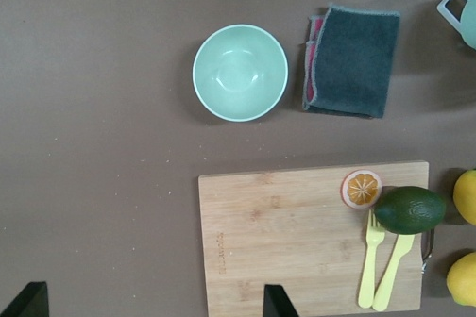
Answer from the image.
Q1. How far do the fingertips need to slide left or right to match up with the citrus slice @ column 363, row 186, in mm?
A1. Right 269 mm

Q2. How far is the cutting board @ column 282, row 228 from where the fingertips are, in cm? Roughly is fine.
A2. 41 cm

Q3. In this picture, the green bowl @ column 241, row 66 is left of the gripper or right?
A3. Right

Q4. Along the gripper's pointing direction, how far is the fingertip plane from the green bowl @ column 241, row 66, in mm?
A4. 347 mm

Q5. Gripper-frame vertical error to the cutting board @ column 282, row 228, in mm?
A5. Down 85 mm

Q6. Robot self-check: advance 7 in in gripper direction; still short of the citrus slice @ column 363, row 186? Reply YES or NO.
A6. YES

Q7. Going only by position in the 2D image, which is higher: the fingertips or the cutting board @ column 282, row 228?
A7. The cutting board @ column 282, row 228

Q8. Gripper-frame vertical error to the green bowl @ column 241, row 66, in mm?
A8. Up 147 mm

